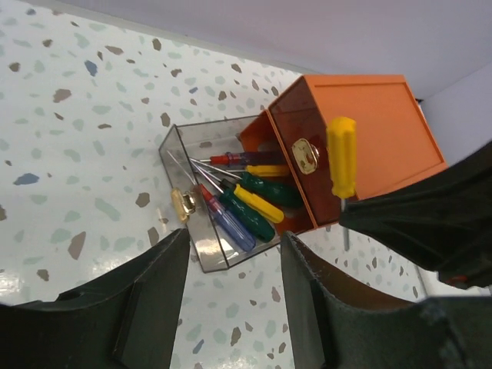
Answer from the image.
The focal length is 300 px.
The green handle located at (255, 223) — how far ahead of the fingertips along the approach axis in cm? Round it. 13
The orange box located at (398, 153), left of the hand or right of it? right
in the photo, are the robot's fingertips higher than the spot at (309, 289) yes
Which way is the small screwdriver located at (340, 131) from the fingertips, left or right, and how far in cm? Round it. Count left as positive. -6
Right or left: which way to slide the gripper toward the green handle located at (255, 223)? right
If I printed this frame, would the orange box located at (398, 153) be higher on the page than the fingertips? yes
